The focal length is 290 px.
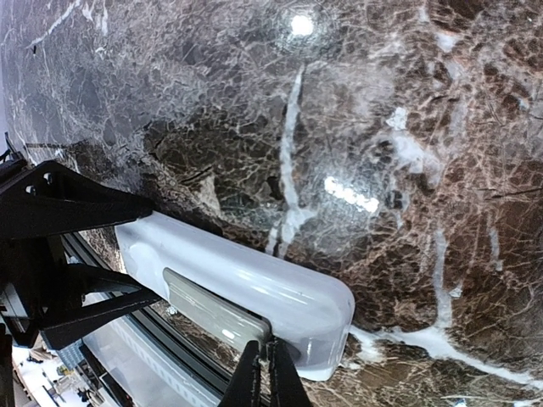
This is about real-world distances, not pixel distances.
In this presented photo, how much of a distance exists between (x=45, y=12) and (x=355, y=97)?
0.280 m

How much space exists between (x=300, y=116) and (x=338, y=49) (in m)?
0.023

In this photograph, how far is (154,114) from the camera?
4.78 inches

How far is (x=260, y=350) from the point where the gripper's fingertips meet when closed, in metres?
0.002

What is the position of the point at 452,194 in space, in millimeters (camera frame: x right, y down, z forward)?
(50, -3, 66)

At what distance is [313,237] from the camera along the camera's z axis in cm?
9.7

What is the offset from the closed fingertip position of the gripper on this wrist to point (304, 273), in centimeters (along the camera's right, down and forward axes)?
(1.3, -2.9, 0.1)

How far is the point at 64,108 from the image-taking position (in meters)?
0.185

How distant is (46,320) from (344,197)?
0.543ft

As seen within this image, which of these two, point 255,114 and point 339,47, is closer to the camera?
point 339,47

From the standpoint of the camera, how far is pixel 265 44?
81 mm

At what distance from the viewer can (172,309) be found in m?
0.181

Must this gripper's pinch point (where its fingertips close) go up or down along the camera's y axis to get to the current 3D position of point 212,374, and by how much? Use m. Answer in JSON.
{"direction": "down", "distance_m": 0.073}

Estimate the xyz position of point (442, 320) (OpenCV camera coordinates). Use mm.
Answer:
(59, 38, 78)

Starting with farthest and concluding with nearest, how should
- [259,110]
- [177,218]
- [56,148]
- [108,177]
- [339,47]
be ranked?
[56,148]
[108,177]
[177,218]
[259,110]
[339,47]

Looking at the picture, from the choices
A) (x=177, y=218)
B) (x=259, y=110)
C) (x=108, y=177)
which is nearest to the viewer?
(x=259, y=110)

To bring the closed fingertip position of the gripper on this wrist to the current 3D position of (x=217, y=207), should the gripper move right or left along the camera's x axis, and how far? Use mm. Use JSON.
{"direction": "left", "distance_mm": 19}

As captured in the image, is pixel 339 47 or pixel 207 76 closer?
pixel 339 47

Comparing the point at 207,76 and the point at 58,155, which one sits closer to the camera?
the point at 207,76

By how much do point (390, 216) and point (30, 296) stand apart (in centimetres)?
17.3

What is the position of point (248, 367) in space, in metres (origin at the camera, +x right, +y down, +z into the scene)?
(-0.004, 0.046, 0.073)

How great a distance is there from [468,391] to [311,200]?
0.329 feet

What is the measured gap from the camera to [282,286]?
9.2cm

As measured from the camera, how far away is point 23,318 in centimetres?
10.9

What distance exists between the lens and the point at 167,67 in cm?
10.7

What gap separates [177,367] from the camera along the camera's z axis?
0.724ft

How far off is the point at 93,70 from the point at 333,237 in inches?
6.42
